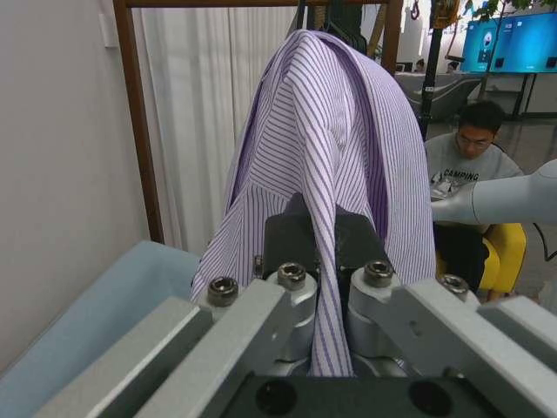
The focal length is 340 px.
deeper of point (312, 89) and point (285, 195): point (285, 195)
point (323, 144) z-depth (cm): 16.3
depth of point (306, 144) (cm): 16.3
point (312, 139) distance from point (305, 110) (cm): 1.7
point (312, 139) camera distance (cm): 16.3
